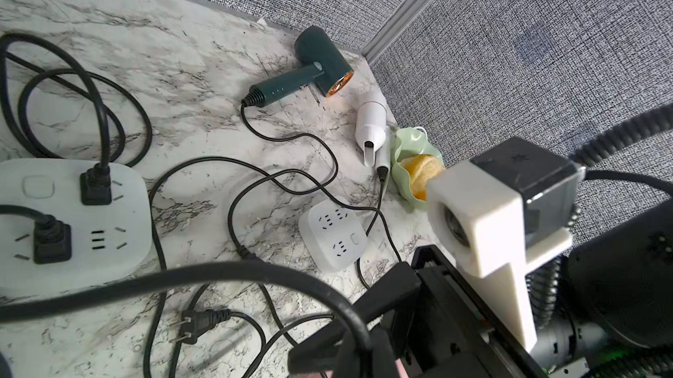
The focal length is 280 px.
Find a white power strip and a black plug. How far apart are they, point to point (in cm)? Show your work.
White power strip: pixel (329, 225), depth ≈ 40.2 cm
Black plug: pixel (95, 180), depth ≈ 21.5 cm
Difference in the image plane ≈ 17.2 cm
Depth difference = 40.2 - 21.5 = 18.7 cm
Straight-line distance = √(difference in the image plane² + depth difference²) = √(17.2² + 18.7²) = 25.4 cm
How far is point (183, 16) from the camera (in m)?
0.41
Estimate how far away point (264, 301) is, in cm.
32.2
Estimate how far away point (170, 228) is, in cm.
28.6
